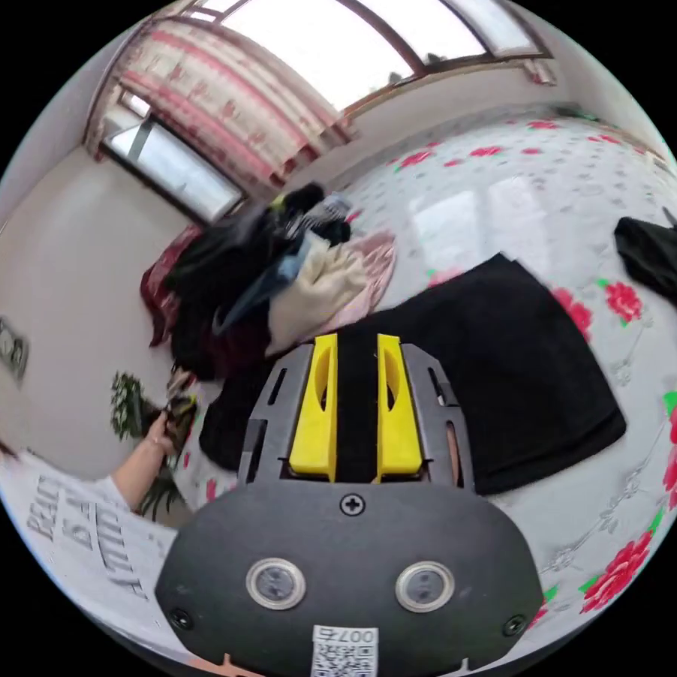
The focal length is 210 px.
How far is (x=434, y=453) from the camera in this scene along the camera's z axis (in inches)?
2.27

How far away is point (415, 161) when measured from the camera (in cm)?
80.8

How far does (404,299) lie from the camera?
0.420 metres

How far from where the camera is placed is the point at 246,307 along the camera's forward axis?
0.468m

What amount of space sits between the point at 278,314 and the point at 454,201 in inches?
23.08

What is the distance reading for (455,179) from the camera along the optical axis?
533mm

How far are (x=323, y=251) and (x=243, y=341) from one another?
0.326 metres

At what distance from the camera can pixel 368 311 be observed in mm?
424

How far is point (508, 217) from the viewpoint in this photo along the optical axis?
342mm

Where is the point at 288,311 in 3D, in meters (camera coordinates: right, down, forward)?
(-0.111, -0.059, 0.458)

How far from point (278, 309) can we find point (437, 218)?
0.487m

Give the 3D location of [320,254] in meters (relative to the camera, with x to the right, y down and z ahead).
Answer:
(-0.048, -0.215, 0.512)

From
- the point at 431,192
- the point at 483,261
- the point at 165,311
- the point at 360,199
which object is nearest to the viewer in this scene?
the point at 483,261

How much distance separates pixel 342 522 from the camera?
39mm

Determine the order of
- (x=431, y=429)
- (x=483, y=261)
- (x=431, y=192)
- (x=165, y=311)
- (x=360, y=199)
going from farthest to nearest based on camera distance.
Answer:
(x=165, y=311)
(x=360, y=199)
(x=431, y=192)
(x=483, y=261)
(x=431, y=429)

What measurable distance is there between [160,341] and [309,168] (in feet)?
6.210

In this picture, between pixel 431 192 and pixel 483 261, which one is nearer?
pixel 483 261

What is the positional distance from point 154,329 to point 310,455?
2.106 m

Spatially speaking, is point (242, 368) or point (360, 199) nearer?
point (242, 368)

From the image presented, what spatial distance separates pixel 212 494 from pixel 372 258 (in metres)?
0.886

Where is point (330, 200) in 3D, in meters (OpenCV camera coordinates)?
(-0.027, -0.443, 0.596)

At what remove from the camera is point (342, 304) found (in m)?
0.467

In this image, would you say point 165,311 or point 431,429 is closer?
point 431,429
